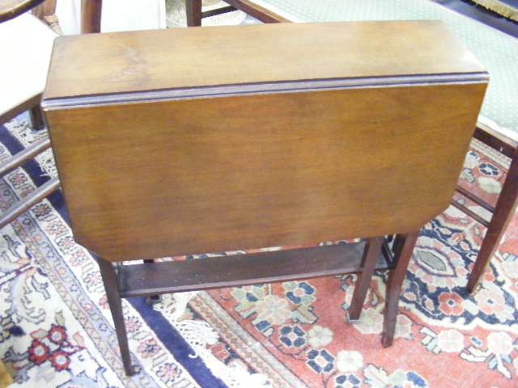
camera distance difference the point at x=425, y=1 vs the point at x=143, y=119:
2.0 feet.
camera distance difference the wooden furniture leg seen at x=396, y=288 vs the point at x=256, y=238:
0.8 feet.
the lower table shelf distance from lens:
5.2 feet.
